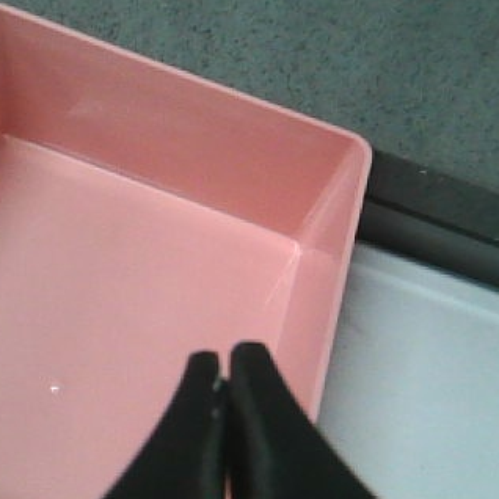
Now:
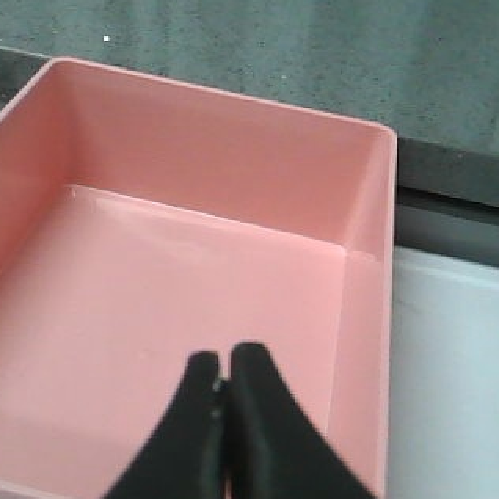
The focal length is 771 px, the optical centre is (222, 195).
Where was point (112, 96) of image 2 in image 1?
[49, 60]
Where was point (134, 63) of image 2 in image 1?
[81, 13]
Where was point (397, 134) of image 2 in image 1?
[374, 148]
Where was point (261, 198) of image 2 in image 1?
[214, 185]
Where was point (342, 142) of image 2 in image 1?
[310, 150]
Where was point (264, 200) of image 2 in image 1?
[217, 187]
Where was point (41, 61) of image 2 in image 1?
out of view
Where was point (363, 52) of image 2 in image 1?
[361, 5]
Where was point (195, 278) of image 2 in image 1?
[127, 279]
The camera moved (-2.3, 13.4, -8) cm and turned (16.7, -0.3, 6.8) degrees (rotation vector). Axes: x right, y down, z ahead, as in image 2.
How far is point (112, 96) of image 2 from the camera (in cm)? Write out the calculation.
In image 1: (49, 60)
Lens distortion: small
Corrected for the turn = (49, 60) rotated by (-16.7, 0.3, -6.8) degrees = (53, 307)
Parallax in y = 307 − 96 = 211 px
Pixels from centre = 307 − 195 = 112 px
Depth = (focal length × move down − pixels from centre × move ahead) ÷ parallax = (771 × 13.4 − 112 × (-8)) ÷ 211 = (10331.4 − (-896)) ÷ 211 = 11227.4 ÷ 211 = 53.2 cm
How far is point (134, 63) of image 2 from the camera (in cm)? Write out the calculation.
In image 1: (81, 13)
Lens distortion: small
Corrected for the turn = (81, 13) rotated by (-16.7, 0.3, -6.8) degrees = (81, 258)
Parallax in y = 258 − 63 = 195 px
Pixels from centre = 258 − 195 = 63 px
Depth = (focal length × move down − pixels from centre × move ahead) ÷ parallax = (771 × 13.4 − 63 × (-8)) ÷ 195 = (10331.4 − (-504)) ÷ 195 = 10835.4 ÷ 195 = 55.6 cm
